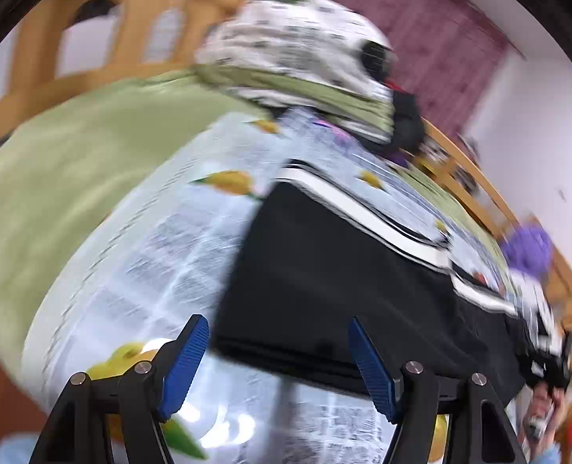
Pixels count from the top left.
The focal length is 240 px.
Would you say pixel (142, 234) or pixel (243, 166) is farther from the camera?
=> Ranking pixel (142, 234) and pixel (243, 166) by depth, the farther comes out as pixel (243, 166).
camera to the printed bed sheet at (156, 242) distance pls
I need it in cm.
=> The estimated depth of the printed bed sheet at (156, 242) from the camera is 16.3 centimeters.
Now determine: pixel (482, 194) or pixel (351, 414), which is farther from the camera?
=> Of pixel (482, 194) and pixel (351, 414), the one sitting further away is pixel (482, 194).
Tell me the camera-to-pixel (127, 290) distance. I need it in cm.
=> The camera is separated from pixel (127, 290) by 12.6 centimeters.
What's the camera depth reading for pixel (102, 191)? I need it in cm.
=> Pixel (102, 191) appears at a camera distance of 17.0 centimeters.
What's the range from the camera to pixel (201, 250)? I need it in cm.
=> From the lens, pixel (201, 250) is about 17.8 centimeters away.
